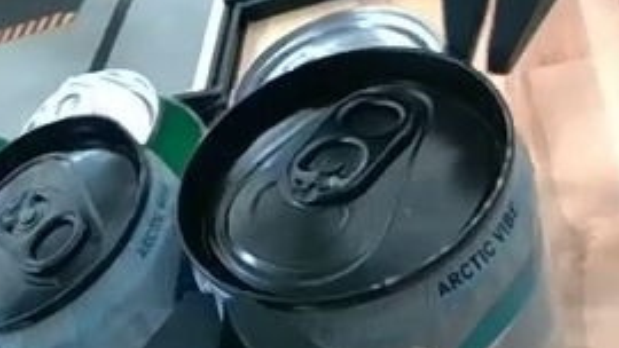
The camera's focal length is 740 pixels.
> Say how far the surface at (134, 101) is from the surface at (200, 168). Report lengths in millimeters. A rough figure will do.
Around 93 mm, point to point.
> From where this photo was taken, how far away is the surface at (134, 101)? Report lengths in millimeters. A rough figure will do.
It's about 213 mm away.
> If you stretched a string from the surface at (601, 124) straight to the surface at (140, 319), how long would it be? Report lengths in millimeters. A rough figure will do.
About 437 mm apart.
